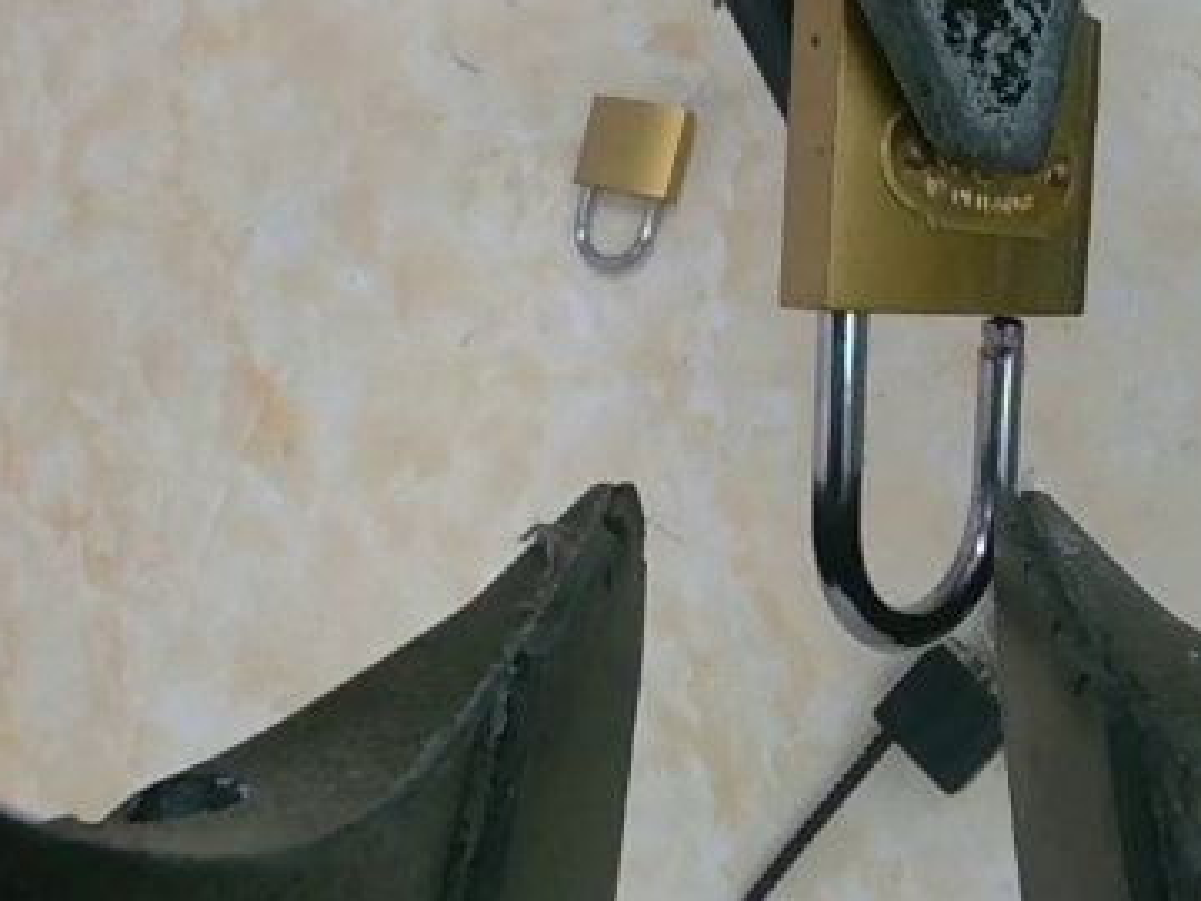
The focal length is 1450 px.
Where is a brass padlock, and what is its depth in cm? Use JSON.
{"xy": [642, 135], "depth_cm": 48.1}
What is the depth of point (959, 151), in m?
0.13
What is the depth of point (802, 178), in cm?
13.0
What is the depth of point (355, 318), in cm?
52.5
